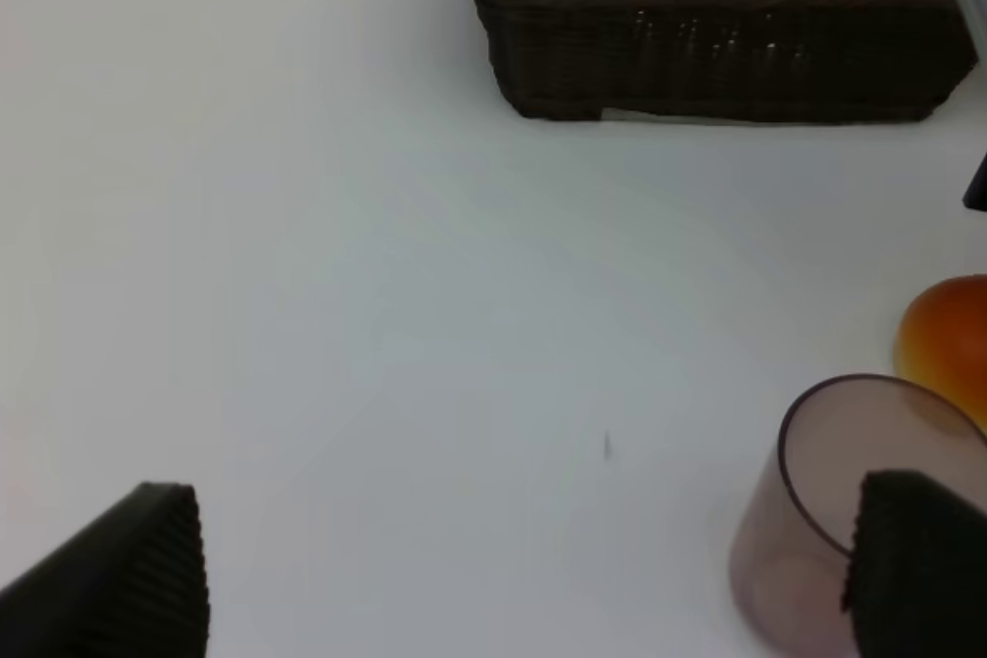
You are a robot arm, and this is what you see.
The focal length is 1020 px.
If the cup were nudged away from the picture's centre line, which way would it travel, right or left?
right
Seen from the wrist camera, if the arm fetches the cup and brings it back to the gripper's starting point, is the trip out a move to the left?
no
